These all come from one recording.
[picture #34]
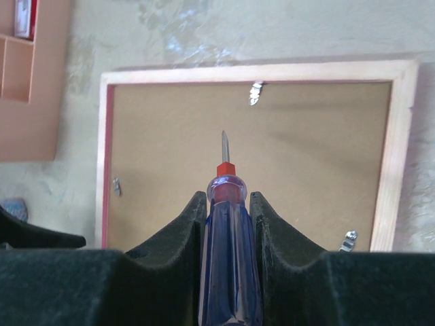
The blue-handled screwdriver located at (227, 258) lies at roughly 10.7 cm from the camera.
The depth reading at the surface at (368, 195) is 22.2 cm.
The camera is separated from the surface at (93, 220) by 41.8 cm.
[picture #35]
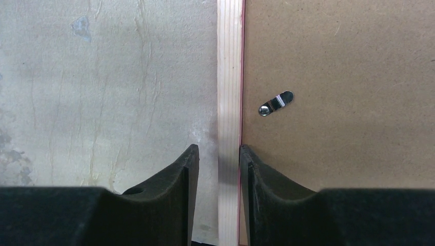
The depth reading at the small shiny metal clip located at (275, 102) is 14.3 cm.
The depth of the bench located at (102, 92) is 17.7 cm.
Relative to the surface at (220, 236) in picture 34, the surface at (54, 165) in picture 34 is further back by 34.8 cm.
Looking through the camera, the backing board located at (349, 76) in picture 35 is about 12.9 cm away.
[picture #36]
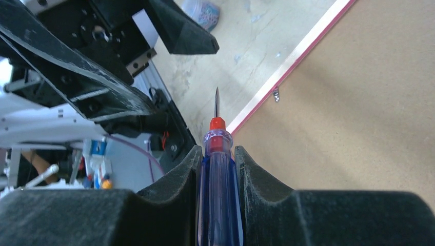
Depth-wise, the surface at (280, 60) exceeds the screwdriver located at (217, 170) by 19.6 cm.
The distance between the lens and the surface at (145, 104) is 15.7 cm.
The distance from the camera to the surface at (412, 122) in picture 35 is 12.8 cm.
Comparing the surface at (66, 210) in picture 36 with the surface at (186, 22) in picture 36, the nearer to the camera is the surface at (66, 210) in picture 36.
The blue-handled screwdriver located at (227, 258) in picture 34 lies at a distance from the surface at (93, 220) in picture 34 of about 36.0 cm.
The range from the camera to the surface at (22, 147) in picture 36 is 92.7 cm.
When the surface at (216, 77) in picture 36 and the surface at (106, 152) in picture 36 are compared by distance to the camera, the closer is the surface at (216, 77) in picture 36.
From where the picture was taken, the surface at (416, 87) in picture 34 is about 21.0 cm away.
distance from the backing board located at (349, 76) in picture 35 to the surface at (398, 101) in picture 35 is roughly 3.1 cm
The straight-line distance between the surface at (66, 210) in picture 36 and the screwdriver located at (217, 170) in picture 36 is 9.2 cm.
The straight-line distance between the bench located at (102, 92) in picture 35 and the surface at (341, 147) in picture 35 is 18.0 cm.
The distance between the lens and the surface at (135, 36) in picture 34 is 36.1 cm.
